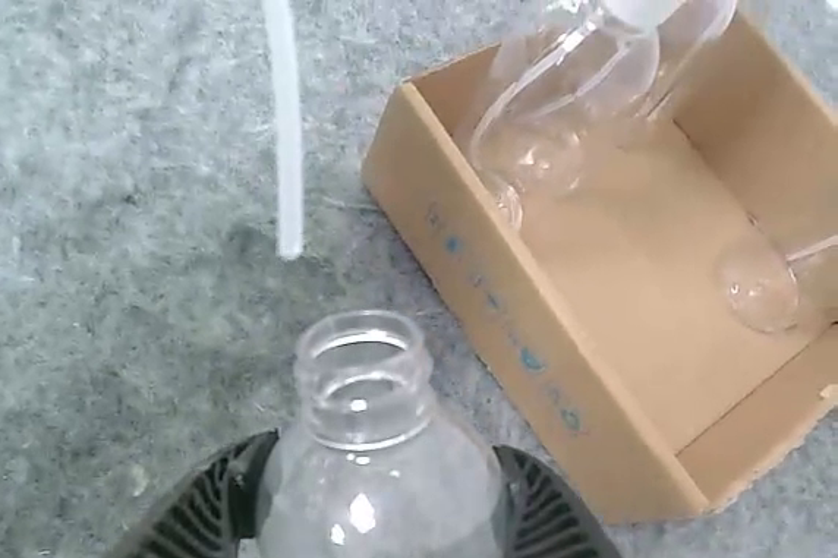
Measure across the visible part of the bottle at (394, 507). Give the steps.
True span ≈ 4.4 cm
Edges: (258, 507), (507, 507)
Apparent span = 507 - 258 = 249 px
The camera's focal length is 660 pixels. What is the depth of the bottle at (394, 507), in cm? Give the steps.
Depth = focal length × true span / apparent span = 660 × 4.4 / 249 = 11.7 cm
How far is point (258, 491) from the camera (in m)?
0.118
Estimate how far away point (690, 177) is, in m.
0.297
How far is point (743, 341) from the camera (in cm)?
27.4
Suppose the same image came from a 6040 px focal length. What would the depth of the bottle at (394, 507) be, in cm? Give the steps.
Depth = focal length × true span / apparent span = 6040 × 4.4 / 249 = 106.7 cm
